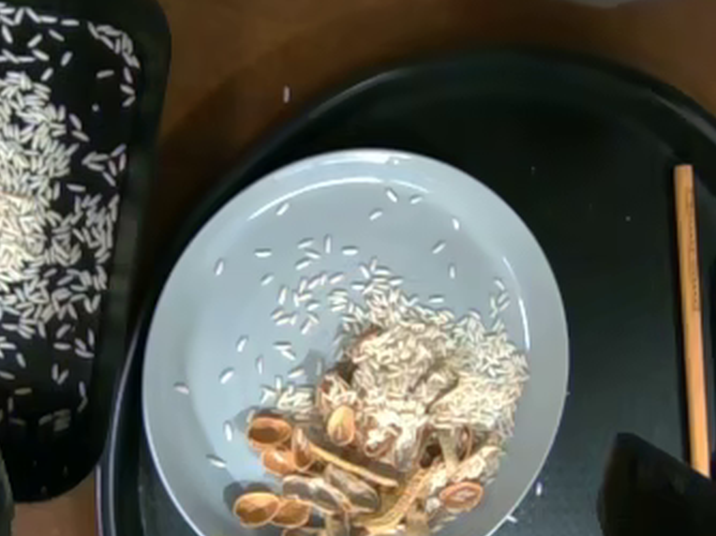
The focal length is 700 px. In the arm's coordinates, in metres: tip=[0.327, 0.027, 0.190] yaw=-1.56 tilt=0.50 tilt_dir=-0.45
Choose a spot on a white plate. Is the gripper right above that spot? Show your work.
White plate: at (382, 204)
Spot straight below the gripper: (194, 311)
Gap right in the picture ~ 0.080 m
Gap up in the picture ~ 0.044 m
Picture right, in the arm's axes = (cos(yaw), sin(yaw)) = (cos(-1.56), sin(-1.56)) = (0.011, -1.000)
Picture up, in the arm's axes = (-sin(yaw), cos(yaw)) = (1.000, 0.011)
Move = gap right * picture right + gap up * picture up = 0.080 * (0.011, -1.000) + 0.044 * (1.000, 0.011) = (0.045, -0.080) m
New position = tip + move = (0.327, 0.027) + (0.045, -0.080) = (0.372, -0.053) m
Length of the move = sqrt(0.045**2 + (-0.080)**2) = 0.092 m
Lined up (within 0.02 m)? 0.092 >= 0.02, so no
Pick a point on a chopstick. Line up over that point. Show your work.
Chopstick: at (687, 239)
Spot straight below the gripper: (194, 311)
Gap right in the picture ~ 0.242 m
Gap up in the picture ~ 0.030 m
Picture right, in the arm's axes = (cos(yaw), sin(yaw)) = (cos(-1.56), sin(-1.56)) = (0.011, -1.000)
Picture up, in the arm's axes = (-sin(yaw), cos(yaw)) = (1.000, 0.011)
Move = gap right * picture right + gap up * picture up = 0.242 * (0.011, -1.000) + 0.030 * (1.000, 0.011) = (0.033, -0.242) m
New position = tip + move = (0.327, 0.027) + (0.033, -0.242) = (0.360, -0.215) m
Length of the move = sqrt(0.033**2 + (-0.242)**2) = 0.244 m
Lined up before moving (within 0.02 m)? 0.244 >= 0.02, so no
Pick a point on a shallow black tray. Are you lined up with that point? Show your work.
Shallow black tray: at (558, 125)
Spot straight below the gripper: (194, 311)
Gap right in the picture ~ 0.171 m
Gap up in the picture ~ 0.084 m
Picture right, in the arm's axes = (cos(yaw), sin(yaw)) = (cos(-1.56), sin(-1.56)) = (0.011, -1.000)
Picture up, in the arm's axes = (-sin(yaw), cos(yaw)) = (1.000, 0.011)
Move = gap right * picture right + gap up * picture up = 0.171 * (0.011, -1.000) + 0.084 * (1.000, 0.011) = (0.086, -0.170) m
New position = tip + move = (0.327, 0.027) + (0.086, -0.170) = (0.413, -0.143) m
Length of the move = sqrt(0.086**2 + (-0.170)**2) = 0.191 m
Lined up (within 0.02 m)? 0.191 >= 0.02, so no
